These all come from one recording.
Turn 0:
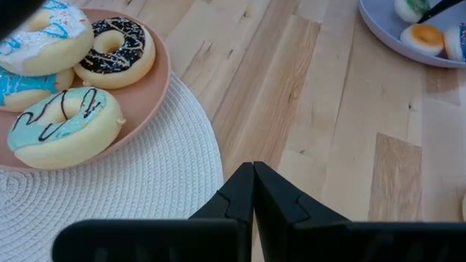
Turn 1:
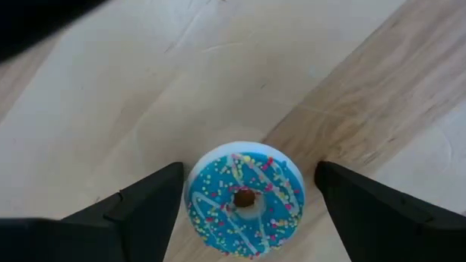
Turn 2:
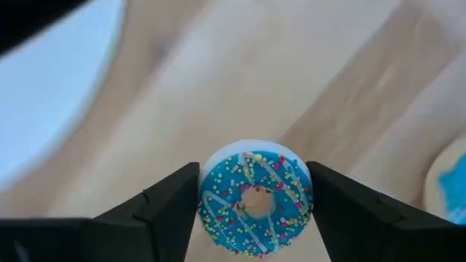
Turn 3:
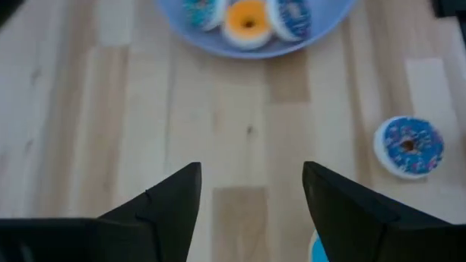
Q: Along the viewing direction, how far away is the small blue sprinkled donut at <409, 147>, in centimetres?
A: ~18.7 cm
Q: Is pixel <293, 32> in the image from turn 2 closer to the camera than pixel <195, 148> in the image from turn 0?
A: Yes
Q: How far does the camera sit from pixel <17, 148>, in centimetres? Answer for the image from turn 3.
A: ~23.6 cm
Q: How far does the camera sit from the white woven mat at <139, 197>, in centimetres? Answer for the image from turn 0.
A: ~20.6 cm
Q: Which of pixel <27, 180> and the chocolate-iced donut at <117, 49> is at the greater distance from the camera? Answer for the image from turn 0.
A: The chocolate-iced donut at <117, 49>
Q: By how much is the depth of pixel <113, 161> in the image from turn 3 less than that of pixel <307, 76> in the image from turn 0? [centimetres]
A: 6.3 cm
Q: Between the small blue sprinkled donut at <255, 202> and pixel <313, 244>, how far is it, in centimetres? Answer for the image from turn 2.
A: ~10.1 cm
